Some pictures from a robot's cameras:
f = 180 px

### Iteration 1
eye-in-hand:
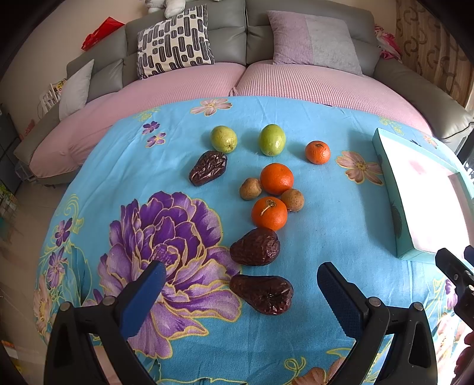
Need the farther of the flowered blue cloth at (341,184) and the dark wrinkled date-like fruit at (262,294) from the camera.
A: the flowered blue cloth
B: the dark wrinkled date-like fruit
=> A: the flowered blue cloth

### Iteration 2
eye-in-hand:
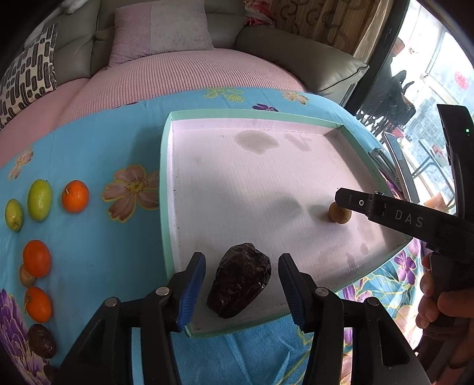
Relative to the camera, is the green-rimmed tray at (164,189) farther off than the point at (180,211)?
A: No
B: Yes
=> A: No

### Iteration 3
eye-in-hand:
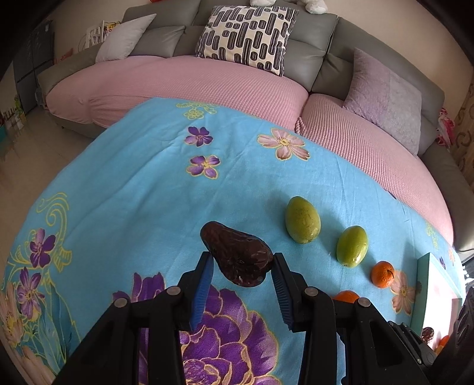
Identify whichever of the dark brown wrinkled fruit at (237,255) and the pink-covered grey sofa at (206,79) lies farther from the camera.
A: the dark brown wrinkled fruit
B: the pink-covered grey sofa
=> B: the pink-covered grey sofa
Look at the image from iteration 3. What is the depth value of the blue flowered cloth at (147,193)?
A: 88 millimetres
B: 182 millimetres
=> B: 182 millimetres

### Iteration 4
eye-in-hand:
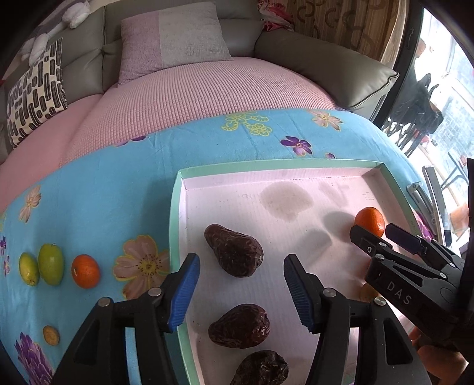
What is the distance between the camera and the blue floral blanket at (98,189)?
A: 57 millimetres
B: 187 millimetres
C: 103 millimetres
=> B: 187 millimetres

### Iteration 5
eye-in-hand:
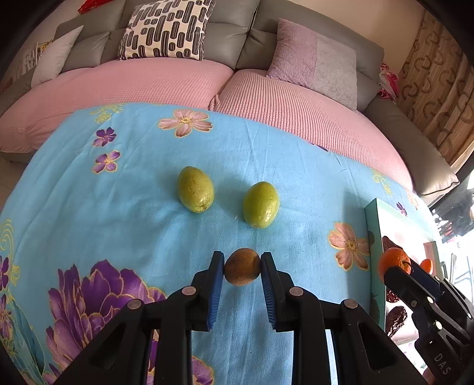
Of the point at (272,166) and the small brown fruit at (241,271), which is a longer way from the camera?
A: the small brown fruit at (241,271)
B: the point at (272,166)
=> B: the point at (272,166)

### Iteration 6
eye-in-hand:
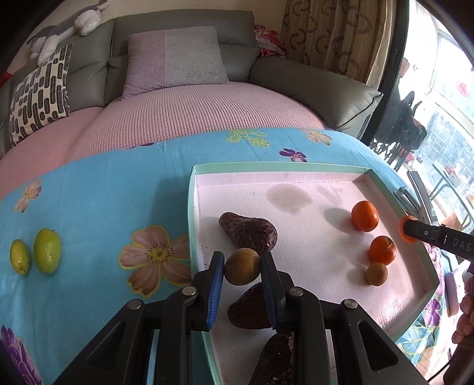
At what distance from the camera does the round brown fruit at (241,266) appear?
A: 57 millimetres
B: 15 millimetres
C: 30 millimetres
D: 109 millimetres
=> D: 109 millimetres
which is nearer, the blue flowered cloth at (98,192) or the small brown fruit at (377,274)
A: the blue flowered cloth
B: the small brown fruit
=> B: the small brown fruit
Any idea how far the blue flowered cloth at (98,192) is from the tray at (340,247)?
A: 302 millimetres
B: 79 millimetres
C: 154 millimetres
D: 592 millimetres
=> A: 302 millimetres
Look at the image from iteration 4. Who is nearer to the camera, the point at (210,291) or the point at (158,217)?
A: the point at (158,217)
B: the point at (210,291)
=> B: the point at (210,291)
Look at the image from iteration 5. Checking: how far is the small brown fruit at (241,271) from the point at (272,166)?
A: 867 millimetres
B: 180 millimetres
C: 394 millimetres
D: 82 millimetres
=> B: 180 millimetres
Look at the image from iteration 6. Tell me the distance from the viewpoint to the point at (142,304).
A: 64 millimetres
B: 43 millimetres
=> A: 64 millimetres
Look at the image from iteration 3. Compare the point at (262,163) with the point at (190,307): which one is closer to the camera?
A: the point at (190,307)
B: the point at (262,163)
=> A: the point at (190,307)
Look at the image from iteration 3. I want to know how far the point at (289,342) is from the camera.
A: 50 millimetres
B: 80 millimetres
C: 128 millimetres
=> C: 128 millimetres
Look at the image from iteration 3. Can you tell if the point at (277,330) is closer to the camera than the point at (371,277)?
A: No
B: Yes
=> B: Yes
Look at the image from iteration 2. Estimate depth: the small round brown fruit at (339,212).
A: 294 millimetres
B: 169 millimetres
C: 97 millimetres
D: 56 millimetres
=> B: 169 millimetres
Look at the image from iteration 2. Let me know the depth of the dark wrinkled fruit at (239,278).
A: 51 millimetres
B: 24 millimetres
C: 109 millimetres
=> C: 109 millimetres
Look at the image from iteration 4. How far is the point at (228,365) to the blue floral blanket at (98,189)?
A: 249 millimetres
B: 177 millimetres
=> A: 249 millimetres
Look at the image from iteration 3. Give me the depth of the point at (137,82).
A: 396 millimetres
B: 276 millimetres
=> A: 396 millimetres
